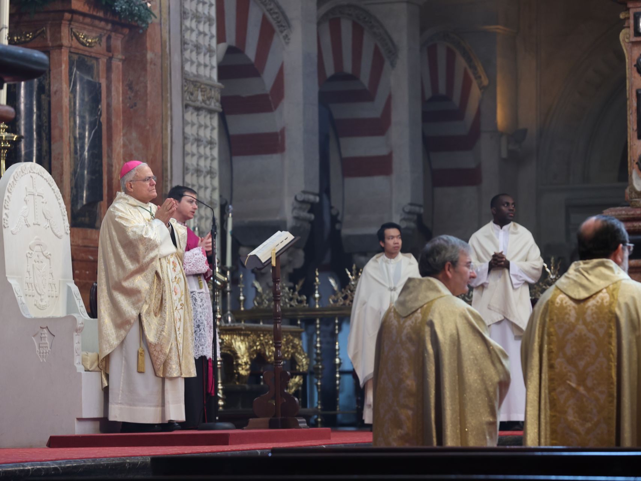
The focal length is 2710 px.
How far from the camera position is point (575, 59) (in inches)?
1428

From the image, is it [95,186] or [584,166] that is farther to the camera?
[584,166]

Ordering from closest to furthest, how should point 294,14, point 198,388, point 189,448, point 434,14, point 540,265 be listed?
1. point 189,448
2. point 198,388
3. point 540,265
4. point 294,14
5. point 434,14

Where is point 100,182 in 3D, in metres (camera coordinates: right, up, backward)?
(-1.63, 0.43, -20.10)

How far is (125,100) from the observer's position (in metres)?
21.1

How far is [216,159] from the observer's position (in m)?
22.9

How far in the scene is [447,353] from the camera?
10.3 m

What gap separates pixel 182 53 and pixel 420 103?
10.5m

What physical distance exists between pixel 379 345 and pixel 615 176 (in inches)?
1013

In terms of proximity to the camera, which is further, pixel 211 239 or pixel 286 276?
pixel 286 276

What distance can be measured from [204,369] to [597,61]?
1916cm

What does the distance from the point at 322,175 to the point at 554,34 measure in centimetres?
525

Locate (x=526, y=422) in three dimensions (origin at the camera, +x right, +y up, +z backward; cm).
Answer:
(80, -71, -1057)

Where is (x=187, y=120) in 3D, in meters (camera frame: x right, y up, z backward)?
(-1.08, 0.98, -22.06)

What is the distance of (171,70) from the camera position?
21.6 metres

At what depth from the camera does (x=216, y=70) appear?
911 inches

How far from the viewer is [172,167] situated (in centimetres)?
2137

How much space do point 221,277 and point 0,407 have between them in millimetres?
4914

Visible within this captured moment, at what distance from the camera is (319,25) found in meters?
29.9

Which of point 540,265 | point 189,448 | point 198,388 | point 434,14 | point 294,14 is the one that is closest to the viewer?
point 189,448

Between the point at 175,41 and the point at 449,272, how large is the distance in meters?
11.7

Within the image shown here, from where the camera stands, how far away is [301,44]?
91.4 feet

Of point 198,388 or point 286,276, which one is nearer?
point 198,388
